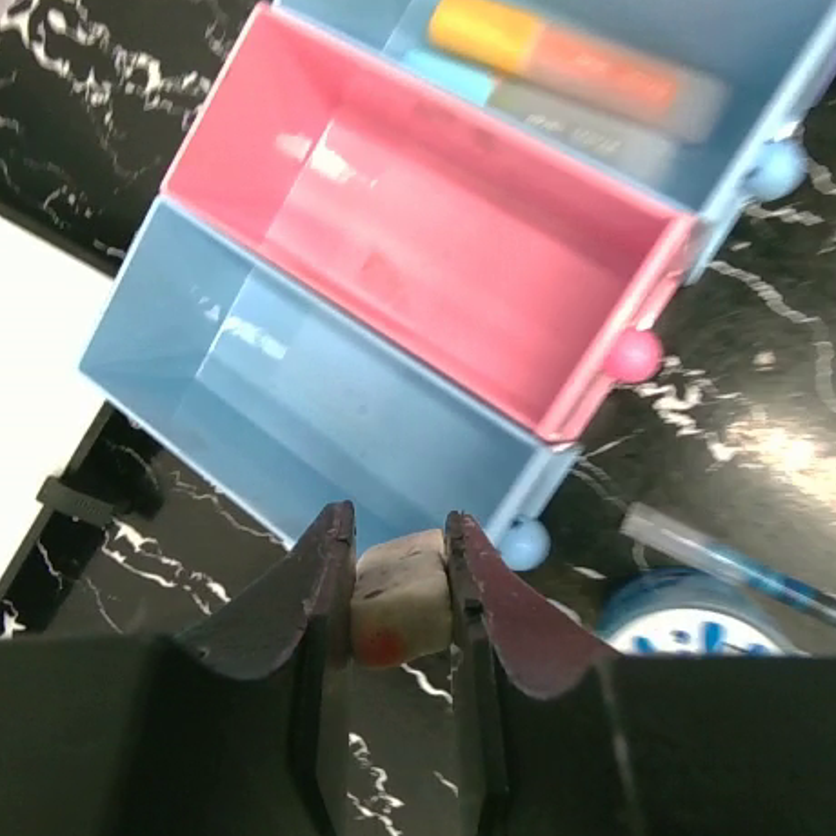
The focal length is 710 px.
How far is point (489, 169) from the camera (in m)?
0.26
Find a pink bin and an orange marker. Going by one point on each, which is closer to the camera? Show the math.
Pink bin: at (473, 244), depth: about 28.9 cm
Orange marker: at (609, 77), depth: about 26.2 cm
Comparison: 26.2 < 28.9
Closer to the camera: orange marker
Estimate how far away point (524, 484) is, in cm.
20.3
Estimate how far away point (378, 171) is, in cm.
30.2
